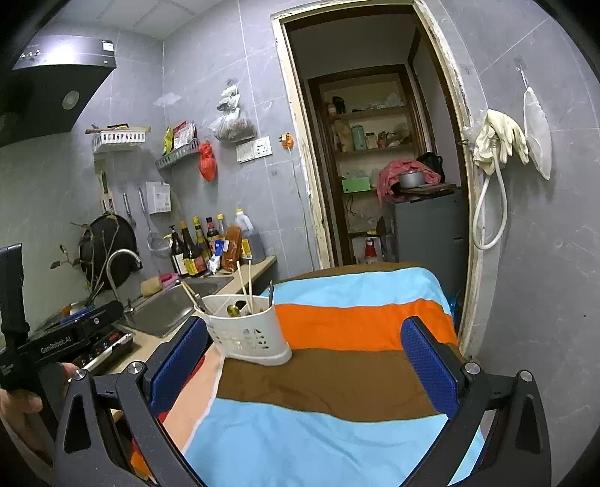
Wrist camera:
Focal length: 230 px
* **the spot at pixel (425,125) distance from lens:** 1.6 m
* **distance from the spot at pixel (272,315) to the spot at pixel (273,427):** 0.2 m
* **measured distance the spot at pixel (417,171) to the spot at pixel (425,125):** 0.7 m
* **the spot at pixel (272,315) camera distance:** 0.4 m
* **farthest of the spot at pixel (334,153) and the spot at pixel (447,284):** the spot at pixel (334,153)
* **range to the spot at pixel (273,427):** 0.3 m
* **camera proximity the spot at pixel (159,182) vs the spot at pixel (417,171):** the spot at pixel (159,182)
